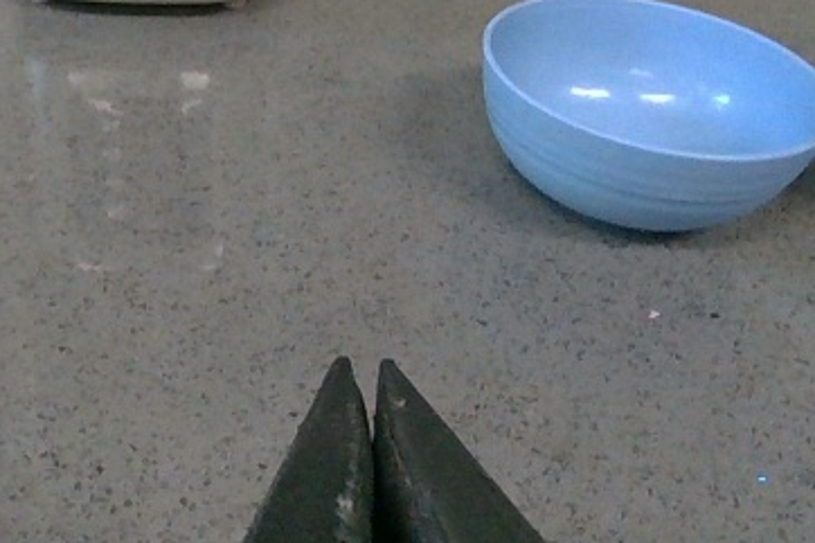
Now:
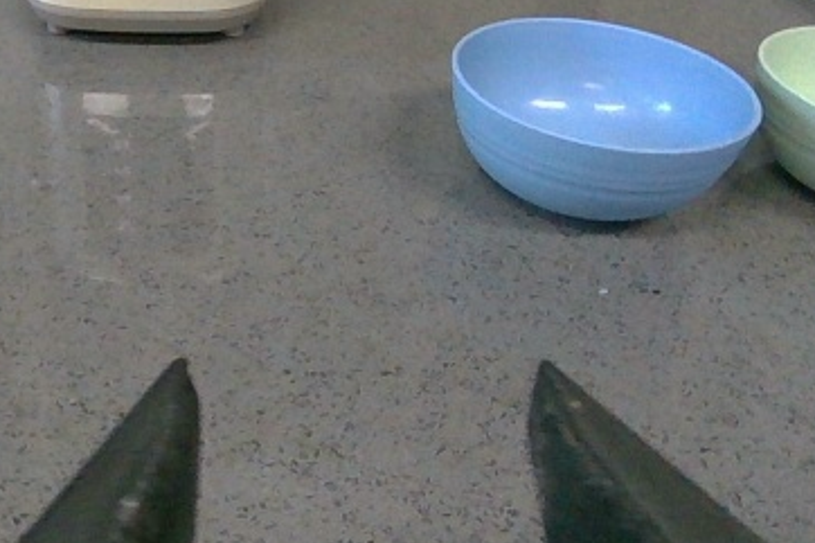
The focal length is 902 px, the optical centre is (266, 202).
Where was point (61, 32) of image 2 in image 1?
[44, 2]
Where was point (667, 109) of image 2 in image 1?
[725, 101]
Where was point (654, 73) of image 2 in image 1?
[708, 58]
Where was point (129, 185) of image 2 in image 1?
[115, 182]
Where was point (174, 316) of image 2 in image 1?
[163, 344]
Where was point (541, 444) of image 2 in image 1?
on the gripper
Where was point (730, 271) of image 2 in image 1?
[796, 290]
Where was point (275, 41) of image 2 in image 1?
[280, 13]
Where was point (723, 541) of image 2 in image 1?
on the gripper
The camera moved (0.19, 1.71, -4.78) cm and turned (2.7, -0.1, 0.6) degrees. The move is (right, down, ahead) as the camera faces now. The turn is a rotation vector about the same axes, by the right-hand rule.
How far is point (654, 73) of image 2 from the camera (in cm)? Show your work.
Match in image 1: (708, 58)
Lens distortion: small
Corrected for the turn = (708, 58) rotated by (-2.7, 0.1, -0.6) degrees = (706, 97)
Shift in x = 706 − 654 = 52 px
Pixels from centre = 706 − 266 = 440 px
Depth = (focal length × move right − pixels from centre × move ahead) ÷ shift = (902 × 0.19 − 440 × (-4.78)) ÷ 52 = (171.38 − (-2103.2)) ÷ 52 = 2274.58 ÷ 52 = 43.7 cm
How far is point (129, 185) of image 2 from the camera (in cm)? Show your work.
Match in image 1: (115, 182)
Lens distortion: small
Corrected for the turn = (115, 182) rotated by (-2.7, 0.1, -0.6) degrees = (117, 226)
Shift in y = 226 − 185 = 41 px
Pixels from centre = 226 − 202 = 24 px
Depth = (focal length × move down − pixels from centre × move ahead) ÷ shift = (902 × 1.71 − 24 × (-4.78)) ÷ 41 = (1542.42 − (-114.72)) ÷ 41 = 1657.14 ÷ 41 = 40.4 cm
